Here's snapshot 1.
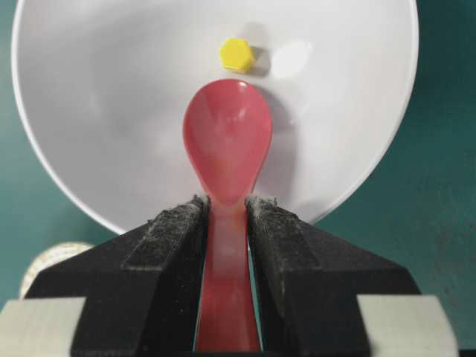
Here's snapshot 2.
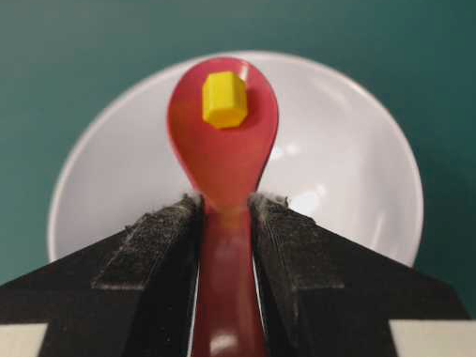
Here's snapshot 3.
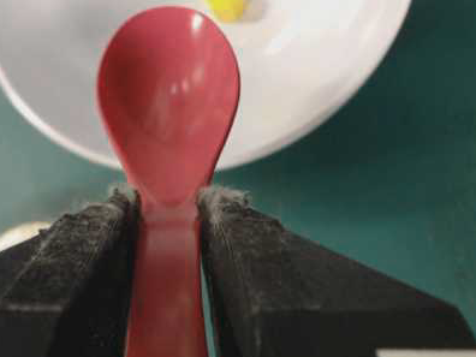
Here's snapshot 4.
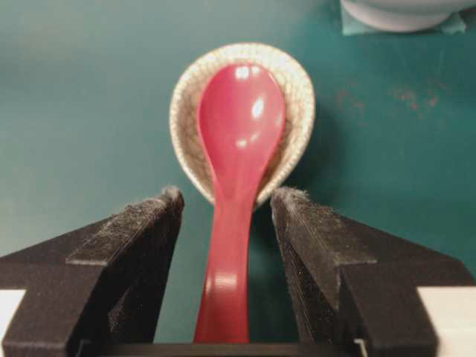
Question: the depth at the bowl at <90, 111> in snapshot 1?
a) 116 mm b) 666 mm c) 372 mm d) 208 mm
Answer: d) 208 mm

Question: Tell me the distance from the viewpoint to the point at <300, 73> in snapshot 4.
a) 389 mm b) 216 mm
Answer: b) 216 mm

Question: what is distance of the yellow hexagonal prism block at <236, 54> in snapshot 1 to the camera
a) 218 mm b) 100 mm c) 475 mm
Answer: a) 218 mm

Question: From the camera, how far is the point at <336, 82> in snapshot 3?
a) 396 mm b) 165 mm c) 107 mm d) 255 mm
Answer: d) 255 mm

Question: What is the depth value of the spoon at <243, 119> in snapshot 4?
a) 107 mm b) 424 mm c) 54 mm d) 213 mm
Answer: d) 213 mm

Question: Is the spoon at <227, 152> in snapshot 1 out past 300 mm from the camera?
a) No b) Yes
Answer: a) No

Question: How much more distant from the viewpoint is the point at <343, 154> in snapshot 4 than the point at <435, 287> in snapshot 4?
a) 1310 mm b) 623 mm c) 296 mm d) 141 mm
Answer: d) 141 mm

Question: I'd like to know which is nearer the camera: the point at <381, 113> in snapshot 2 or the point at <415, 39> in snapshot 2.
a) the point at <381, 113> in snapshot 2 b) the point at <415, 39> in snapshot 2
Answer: a) the point at <381, 113> in snapshot 2

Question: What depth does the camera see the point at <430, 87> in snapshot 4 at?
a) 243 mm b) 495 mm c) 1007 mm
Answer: a) 243 mm

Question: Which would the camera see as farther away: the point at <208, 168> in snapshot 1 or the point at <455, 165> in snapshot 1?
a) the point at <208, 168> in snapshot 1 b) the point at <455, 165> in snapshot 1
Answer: b) the point at <455, 165> in snapshot 1

